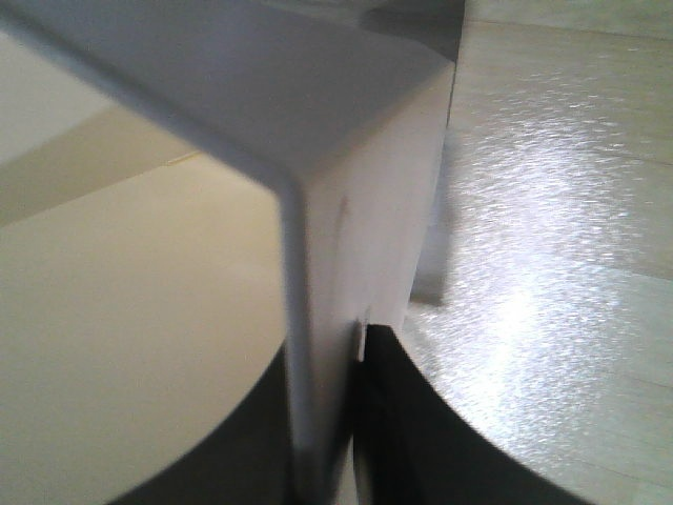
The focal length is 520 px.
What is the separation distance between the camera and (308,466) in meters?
0.08

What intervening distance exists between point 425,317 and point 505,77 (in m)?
0.33

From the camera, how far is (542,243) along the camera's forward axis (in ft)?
2.12

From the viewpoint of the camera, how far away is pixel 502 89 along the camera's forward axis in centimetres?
55.1

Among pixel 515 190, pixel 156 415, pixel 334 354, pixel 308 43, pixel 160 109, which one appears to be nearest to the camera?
pixel 160 109

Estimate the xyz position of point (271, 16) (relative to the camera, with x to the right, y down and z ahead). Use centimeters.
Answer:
(-1.6, -5.3, 12.7)

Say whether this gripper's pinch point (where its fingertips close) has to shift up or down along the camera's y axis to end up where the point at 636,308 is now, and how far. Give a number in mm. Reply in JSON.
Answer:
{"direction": "down", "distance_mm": 57}

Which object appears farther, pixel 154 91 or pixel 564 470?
pixel 564 470

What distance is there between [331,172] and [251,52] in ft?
0.12

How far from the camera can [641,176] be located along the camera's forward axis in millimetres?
601

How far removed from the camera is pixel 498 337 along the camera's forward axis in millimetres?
684

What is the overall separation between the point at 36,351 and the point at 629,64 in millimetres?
547

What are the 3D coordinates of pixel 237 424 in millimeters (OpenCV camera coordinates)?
(-15, 29, 79)

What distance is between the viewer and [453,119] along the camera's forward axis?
0.65 meters

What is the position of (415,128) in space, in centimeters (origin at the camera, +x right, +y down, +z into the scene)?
(1.7, -2.3, 11.4)

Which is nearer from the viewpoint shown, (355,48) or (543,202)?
(355,48)

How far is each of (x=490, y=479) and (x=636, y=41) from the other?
0.50 metres

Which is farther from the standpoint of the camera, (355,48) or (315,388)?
(355,48)

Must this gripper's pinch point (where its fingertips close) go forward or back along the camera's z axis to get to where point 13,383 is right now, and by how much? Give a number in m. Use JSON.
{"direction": "forward", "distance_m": 0.126}

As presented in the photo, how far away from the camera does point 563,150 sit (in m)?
0.61

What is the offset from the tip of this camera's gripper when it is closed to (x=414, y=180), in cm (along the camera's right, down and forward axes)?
(2.0, -4.4, 1.7)

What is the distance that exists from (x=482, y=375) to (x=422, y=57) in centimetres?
63.1

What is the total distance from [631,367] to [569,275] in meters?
0.13

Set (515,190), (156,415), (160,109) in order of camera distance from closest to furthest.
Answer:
(160,109), (156,415), (515,190)

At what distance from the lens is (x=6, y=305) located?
0.29 metres

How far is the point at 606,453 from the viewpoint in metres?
0.67

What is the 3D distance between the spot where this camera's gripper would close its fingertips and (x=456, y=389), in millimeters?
642
